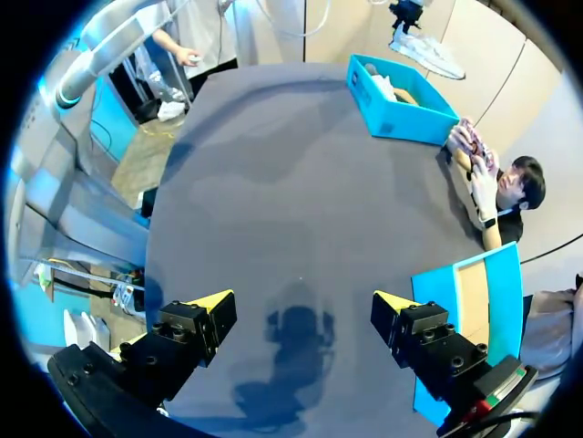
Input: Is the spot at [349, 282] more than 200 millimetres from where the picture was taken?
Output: Yes.
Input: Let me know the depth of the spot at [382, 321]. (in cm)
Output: 9.8 centimetres.
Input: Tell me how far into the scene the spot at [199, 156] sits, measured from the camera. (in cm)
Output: 47.5 centimetres.
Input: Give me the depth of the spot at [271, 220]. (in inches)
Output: 16.2 inches.
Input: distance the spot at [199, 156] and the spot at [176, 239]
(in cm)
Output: 25.0 centimetres.
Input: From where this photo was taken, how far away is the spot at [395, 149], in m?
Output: 0.499 metres.
